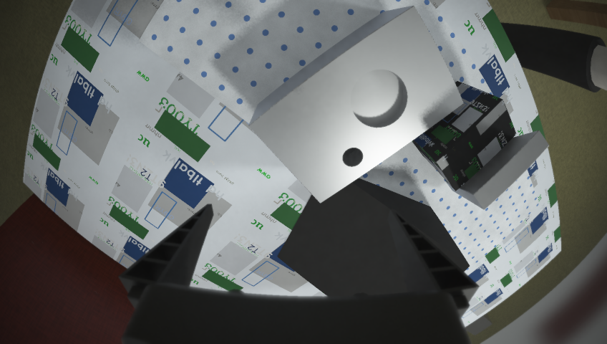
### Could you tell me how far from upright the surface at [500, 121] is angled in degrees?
90

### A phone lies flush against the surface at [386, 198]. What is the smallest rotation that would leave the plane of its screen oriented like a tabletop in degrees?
90

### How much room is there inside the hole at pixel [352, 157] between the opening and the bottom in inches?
0.9

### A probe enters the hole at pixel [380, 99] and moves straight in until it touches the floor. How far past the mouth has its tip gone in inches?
0.3

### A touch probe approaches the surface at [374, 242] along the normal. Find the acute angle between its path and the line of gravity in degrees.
35

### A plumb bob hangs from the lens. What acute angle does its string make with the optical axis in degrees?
29

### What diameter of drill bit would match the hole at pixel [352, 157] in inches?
0.7

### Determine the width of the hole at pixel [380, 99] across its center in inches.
1.7

